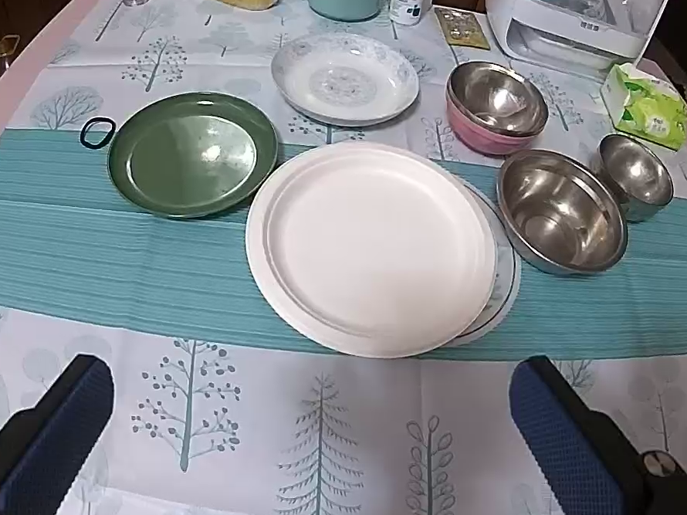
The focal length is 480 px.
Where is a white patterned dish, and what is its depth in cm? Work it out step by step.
Location: (350, 80)
Edges: (277, 86), (416, 74)
Apparent size = √((416 − 277)² + (86 − 74)²) = 140 px
Physical size ≈ 17.1 cm
Distance from the camera = focal length × physical size / apparent size = 480 × 17.1 / 140 = 58.6 cm
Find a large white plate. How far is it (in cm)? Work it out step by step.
Location: (371, 251)
Edges: (246, 236), (495, 264)
Apparent size = √((495 − 246)² + (264 − 236)²) = 251 px
Physical size ≈ 23.0 cm
Distance from the camera = focal length × physical size / apparent size = 480 × 23.0 / 251 = 44.0 cm
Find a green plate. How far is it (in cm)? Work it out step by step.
Location: (191, 154)
Edges: (113, 181), (273, 128)
Apparent size = √((273 − 113)² + (181 − 128)²) = 169 px
Physical size ≈ 17.2 cm
Distance from the camera = focal length × physical size / apparent size = 480 × 17.2 / 169 = 48.9 cm
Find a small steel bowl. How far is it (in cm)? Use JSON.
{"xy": [564, 220], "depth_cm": 45.6}
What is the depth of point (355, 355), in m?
0.353
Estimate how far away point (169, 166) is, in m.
0.463
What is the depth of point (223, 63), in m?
0.583
